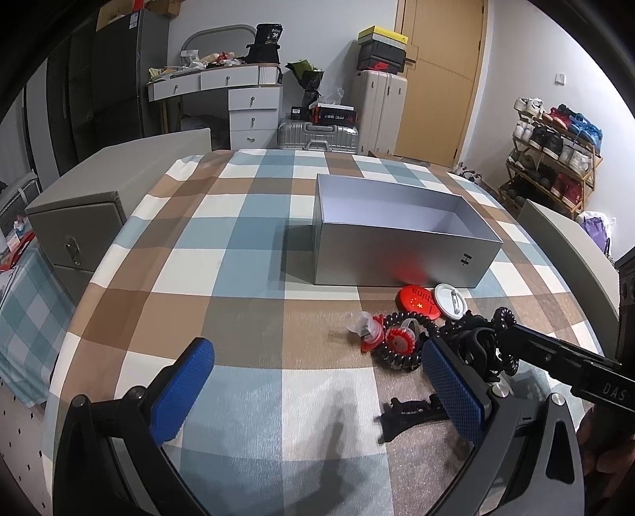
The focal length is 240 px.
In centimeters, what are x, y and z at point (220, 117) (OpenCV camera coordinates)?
(-79.2, -125.2, 158.4)

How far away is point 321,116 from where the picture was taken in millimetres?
1188

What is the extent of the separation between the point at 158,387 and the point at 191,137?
536 mm

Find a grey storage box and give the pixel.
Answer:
[76,234]

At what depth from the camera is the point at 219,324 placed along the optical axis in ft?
0.570

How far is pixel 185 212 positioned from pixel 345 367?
272mm

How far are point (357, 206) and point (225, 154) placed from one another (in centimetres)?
33.6

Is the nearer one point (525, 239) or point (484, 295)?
point (484, 295)

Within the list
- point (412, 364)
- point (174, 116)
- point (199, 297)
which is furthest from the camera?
point (174, 116)

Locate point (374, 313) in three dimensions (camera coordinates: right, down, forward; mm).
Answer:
(46, 35, 197)

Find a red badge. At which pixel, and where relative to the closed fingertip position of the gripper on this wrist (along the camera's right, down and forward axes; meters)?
[419, 302], offset (0.089, -0.008, 0.070)

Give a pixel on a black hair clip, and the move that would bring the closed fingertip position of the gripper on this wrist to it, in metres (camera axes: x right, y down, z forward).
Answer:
(413, 415), offset (0.061, 0.057, -0.003)

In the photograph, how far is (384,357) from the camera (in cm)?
16.0

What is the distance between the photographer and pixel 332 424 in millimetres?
130

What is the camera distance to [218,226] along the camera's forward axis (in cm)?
26.5

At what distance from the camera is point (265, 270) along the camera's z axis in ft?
0.724

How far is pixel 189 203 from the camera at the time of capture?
301 millimetres

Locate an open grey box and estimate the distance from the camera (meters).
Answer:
[397, 254], 0.193 meters

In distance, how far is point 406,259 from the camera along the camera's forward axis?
198 millimetres

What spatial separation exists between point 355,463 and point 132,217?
36.8cm

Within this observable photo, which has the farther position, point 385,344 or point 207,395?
point 385,344
